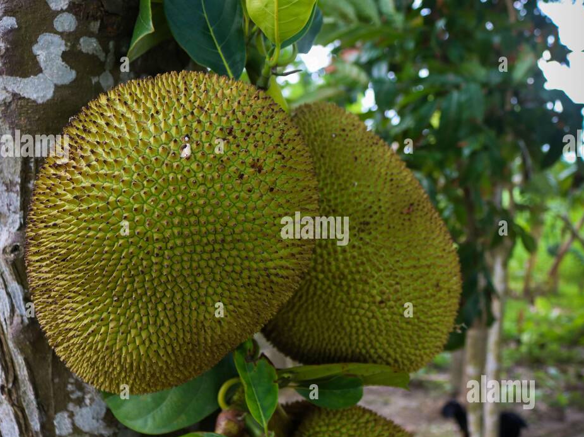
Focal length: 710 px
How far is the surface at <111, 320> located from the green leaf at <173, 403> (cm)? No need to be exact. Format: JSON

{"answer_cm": 12}

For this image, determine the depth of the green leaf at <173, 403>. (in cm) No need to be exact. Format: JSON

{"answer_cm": 72}

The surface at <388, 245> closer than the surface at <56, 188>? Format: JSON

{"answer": false}

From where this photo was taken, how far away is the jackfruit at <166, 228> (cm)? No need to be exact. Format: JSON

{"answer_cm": 64}

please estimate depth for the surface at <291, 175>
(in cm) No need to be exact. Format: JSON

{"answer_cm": 67}

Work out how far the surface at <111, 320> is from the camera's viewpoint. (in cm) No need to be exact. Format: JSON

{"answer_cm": 65}

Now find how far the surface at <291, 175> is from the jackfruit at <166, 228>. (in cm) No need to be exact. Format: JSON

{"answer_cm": 13}

